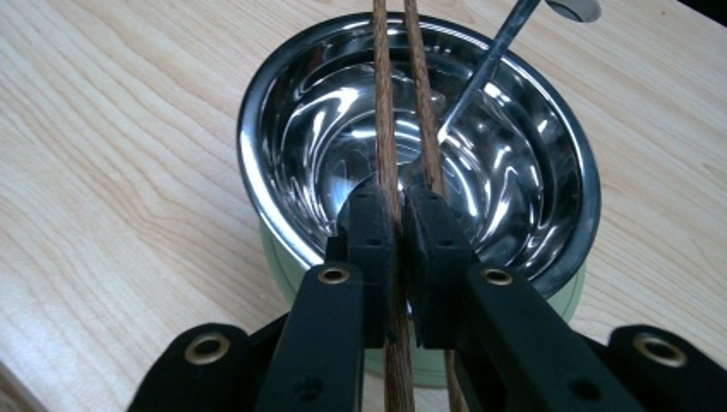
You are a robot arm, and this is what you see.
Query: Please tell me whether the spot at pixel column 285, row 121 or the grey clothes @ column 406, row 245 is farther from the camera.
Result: Grey clothes not visible
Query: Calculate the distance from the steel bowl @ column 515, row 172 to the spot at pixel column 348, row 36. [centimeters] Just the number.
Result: 9.5
